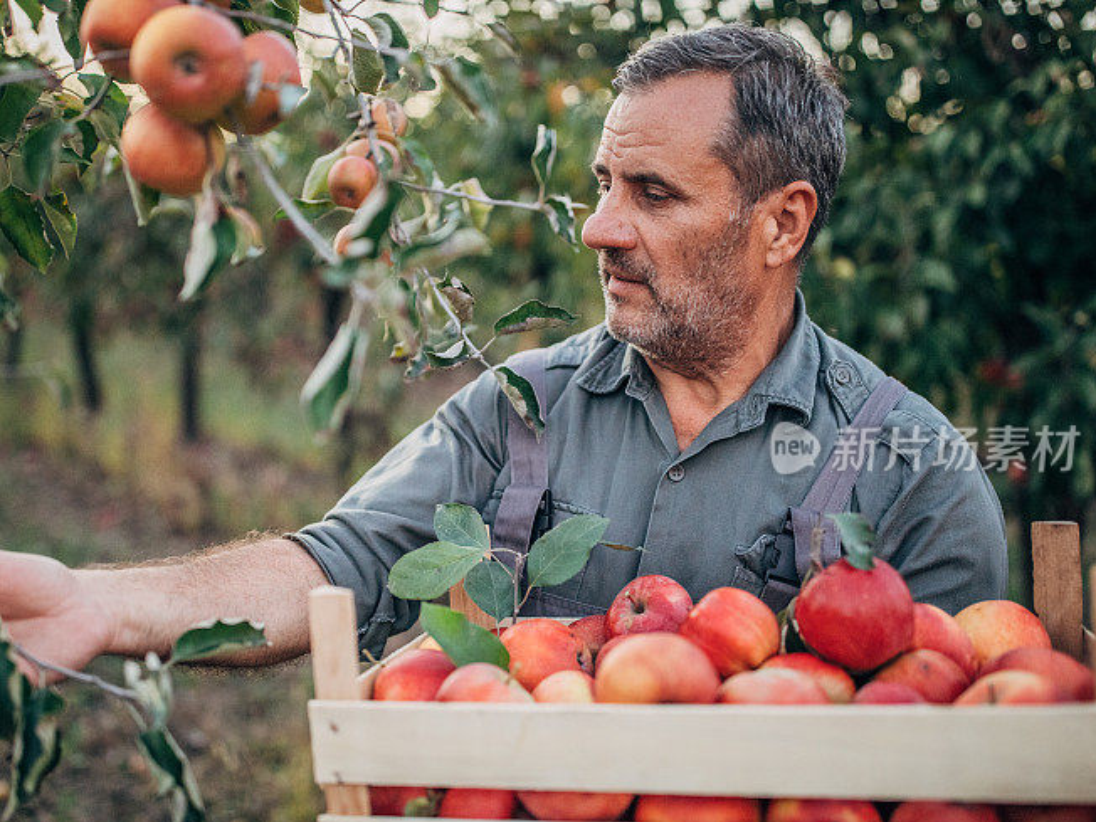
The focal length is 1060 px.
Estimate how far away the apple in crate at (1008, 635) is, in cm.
119.0
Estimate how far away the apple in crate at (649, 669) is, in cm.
102.2
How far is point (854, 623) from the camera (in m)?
1.063
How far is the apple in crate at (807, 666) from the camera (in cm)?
107.0
